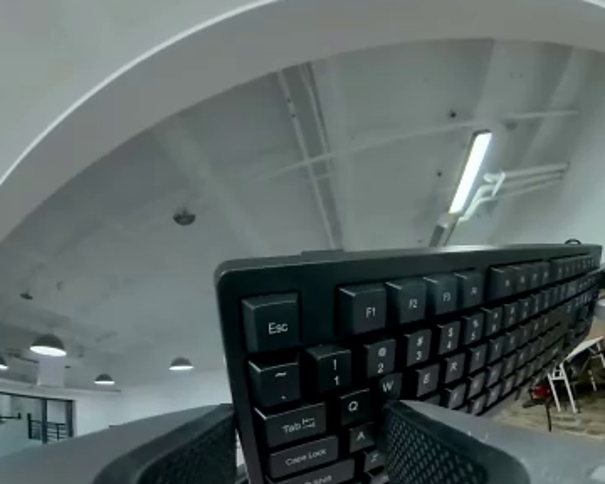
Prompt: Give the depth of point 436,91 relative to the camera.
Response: 2.23 metres.

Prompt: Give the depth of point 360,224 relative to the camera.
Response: 4.04 metres.

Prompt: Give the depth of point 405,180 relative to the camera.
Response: 3.29 metres.

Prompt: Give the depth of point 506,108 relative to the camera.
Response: 2.35 metres.

